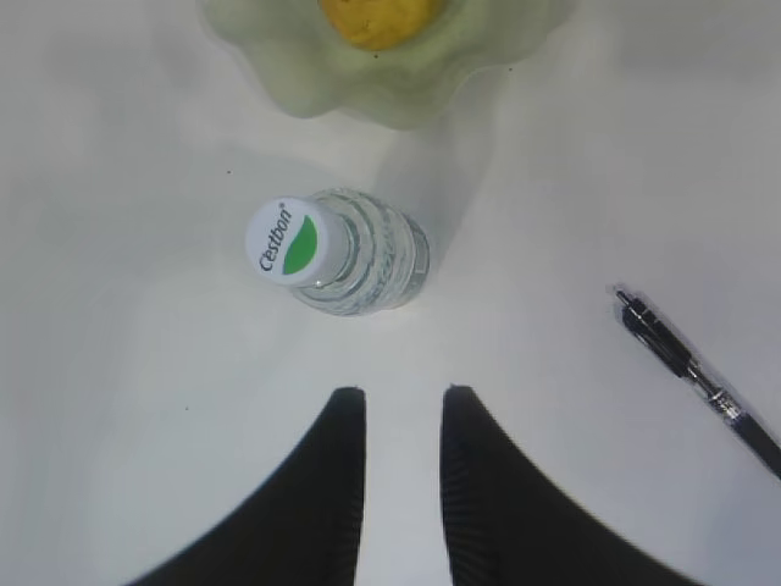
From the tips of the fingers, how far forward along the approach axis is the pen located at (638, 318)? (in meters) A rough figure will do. 0.21 meters
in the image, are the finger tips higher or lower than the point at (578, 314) Lower
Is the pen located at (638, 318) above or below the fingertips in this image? Above
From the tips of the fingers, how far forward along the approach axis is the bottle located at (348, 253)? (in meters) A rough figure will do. 0.11 meters
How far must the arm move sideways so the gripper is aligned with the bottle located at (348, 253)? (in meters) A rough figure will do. Left 0.02 meters
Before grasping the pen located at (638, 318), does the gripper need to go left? No
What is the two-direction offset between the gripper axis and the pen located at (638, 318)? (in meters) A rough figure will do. Right 0.14 meters, down 0.07 meters
